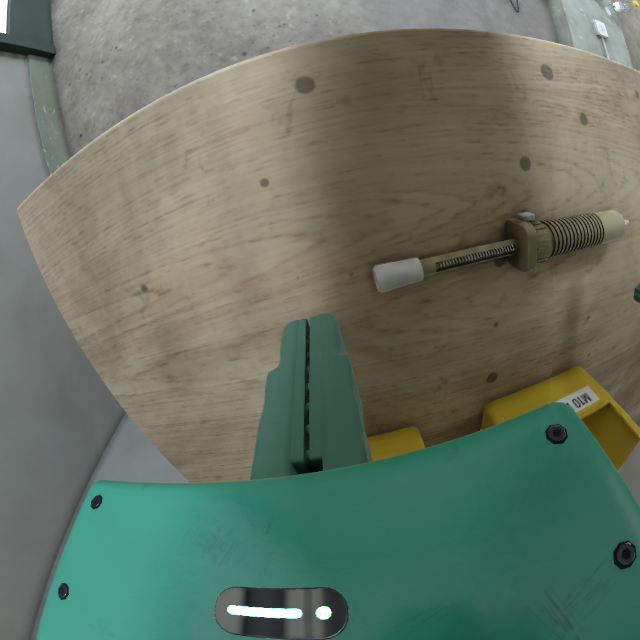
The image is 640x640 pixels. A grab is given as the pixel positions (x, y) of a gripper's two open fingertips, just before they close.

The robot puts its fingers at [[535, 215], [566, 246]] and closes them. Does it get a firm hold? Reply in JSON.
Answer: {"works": false, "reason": "too_narrow"}

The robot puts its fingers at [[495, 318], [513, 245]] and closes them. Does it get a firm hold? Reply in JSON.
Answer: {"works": false, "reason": "finger_hits_object"}

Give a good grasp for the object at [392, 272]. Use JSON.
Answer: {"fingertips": [[516, 195], [521, 273]]}

